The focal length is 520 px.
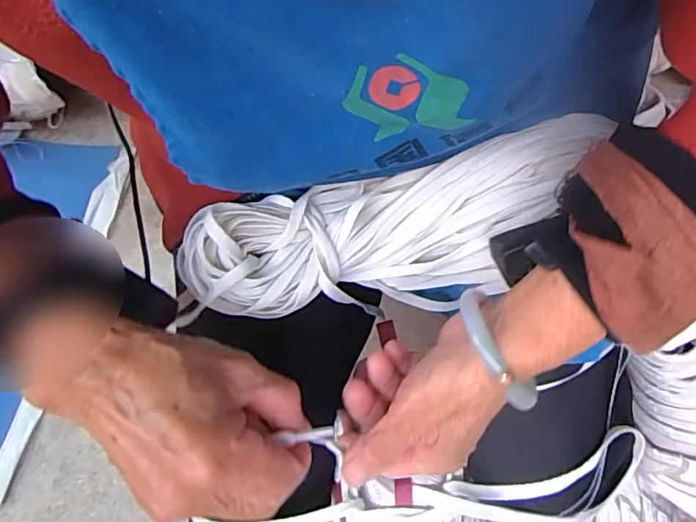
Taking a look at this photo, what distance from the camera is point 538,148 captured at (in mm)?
332

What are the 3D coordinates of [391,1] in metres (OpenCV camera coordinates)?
(0.018, -0.106, 0.200)

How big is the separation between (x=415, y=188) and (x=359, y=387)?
135mm

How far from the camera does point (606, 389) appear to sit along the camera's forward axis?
37.1 cm

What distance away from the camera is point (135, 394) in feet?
0.843

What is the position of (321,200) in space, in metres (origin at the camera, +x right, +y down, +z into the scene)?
(-0.016, -0.046, 0.375)

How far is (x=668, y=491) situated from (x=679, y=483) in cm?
2.8

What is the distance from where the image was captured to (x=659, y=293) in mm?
217

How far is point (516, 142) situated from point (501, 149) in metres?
0.012

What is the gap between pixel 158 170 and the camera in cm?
42.8

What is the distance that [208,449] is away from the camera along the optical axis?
0.795 feet

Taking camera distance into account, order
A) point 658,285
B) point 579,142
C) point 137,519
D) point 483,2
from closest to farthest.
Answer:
1. point 483,2
2. point 658,285
3. point 579,142
4. point 137,519

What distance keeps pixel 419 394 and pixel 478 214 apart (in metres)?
0.132

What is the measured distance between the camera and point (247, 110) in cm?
26.1

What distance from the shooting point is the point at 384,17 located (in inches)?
8.18

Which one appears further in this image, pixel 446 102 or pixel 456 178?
pixel 456 178

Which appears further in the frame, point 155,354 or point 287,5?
point 155,354

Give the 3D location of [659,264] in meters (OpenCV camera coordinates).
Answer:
(0.140, 0.001, 0.216)

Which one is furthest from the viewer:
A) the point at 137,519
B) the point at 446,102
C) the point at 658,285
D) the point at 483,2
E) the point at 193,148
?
the point at 137,519

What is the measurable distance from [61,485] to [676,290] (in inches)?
30.08

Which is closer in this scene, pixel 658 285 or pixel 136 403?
pixel 658 285

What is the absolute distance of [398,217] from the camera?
1.183 ft

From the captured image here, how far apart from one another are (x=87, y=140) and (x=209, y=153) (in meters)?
0.683
